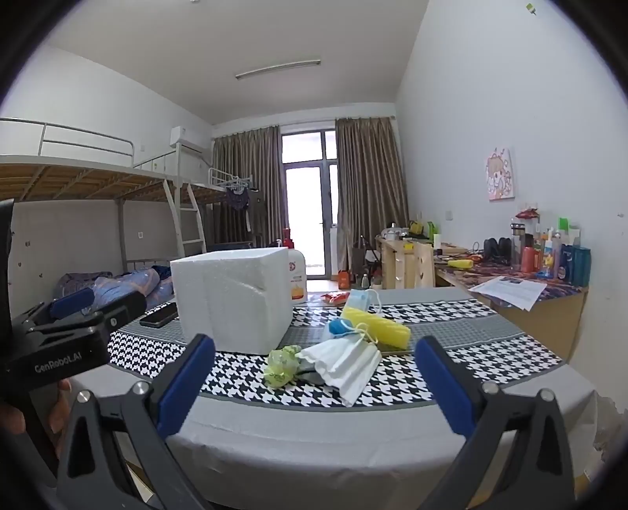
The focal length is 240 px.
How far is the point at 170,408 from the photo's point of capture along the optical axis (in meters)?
0.06

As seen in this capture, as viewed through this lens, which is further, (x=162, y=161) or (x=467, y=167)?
(x=162, y=161)

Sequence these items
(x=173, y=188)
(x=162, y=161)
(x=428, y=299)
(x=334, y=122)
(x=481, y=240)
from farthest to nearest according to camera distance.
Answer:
(x=334, y=122) > (x=162, y=161) > (x=173, y=188) > (x=481, y=240) > (x=428, y=299)

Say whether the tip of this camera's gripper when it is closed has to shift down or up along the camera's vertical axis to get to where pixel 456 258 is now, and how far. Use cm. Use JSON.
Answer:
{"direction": "up", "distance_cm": 8.3}

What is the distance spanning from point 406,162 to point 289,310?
364.6cm

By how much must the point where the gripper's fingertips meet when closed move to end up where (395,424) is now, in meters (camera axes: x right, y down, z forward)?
(0.084, 0.130, 0.077)

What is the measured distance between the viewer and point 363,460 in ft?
0.54

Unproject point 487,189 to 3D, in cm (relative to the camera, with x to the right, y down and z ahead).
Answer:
(117.1, -52.6, 125.8)

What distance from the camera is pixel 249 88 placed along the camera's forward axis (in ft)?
9.33

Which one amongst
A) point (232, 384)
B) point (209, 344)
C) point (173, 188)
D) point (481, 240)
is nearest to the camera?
point (209, 344)

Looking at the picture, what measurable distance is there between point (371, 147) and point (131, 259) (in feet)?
12.81

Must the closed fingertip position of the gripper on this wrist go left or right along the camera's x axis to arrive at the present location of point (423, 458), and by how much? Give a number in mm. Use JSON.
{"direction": "right", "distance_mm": 99}

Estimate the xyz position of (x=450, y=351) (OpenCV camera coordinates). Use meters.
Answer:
(0.222, 0.138, 0.333)

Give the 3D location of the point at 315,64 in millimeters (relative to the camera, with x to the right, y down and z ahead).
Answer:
(9, -2609, 2270)

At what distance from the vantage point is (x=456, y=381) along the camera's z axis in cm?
6.9

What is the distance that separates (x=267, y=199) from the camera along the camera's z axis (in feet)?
12.95

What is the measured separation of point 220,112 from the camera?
3.41 metres

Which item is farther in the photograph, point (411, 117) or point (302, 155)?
point (302, 155)

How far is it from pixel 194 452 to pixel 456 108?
2335mm

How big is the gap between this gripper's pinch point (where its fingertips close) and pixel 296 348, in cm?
22.1

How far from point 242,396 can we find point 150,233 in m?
3.25

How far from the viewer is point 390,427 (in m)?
0.20

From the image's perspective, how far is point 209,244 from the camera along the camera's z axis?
13.308ft

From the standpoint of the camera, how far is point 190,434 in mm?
188

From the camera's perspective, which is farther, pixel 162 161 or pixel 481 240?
pixel 162 161

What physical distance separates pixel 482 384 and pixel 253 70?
3.66 meters

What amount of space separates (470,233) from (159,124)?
403.2 centimetres
